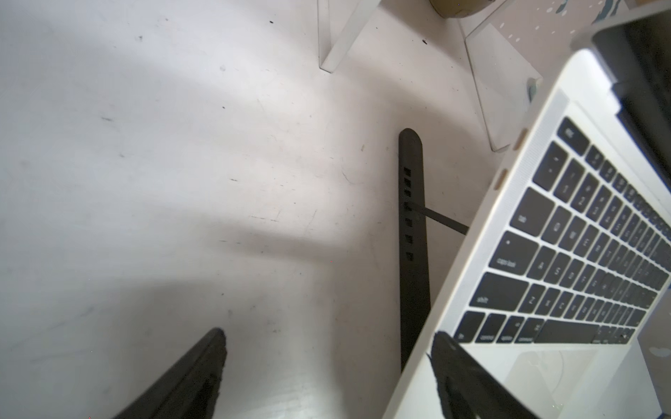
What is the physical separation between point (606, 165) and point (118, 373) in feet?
0.77

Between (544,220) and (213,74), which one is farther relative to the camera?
(213,74)

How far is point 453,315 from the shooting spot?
10.5 cm

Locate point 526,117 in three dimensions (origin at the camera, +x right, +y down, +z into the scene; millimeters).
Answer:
(72, -33, 91)

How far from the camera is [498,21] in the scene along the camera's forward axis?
558 millimetres

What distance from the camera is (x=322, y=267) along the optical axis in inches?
6.11

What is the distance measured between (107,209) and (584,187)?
0.732 feet

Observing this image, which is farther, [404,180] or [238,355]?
[404,180]

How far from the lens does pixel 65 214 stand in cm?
9.8

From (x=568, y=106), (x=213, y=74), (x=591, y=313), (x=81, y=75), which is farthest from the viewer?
(x=591, y=313)

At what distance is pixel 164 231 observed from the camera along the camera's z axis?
0.12 metres

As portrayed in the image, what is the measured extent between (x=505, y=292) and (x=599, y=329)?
0.15 meters

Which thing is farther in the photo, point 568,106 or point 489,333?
point 489,333

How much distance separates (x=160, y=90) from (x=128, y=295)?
0.10 meters

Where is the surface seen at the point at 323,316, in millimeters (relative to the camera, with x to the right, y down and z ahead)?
(-8, 62, 147)

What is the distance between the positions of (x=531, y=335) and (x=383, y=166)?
0.14 m

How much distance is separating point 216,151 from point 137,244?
0.194 ft

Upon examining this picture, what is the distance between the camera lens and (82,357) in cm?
9.1

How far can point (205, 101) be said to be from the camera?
5.58 inches

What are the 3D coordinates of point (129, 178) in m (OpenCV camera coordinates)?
(-0.100, -0.014, 0.113)

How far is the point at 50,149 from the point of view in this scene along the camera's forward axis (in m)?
0.10

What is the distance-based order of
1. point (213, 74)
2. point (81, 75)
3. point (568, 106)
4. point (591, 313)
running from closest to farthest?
point (568, 106), point (81, 75), point (213, 74), point (591, 313)

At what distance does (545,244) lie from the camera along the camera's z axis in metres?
0.12
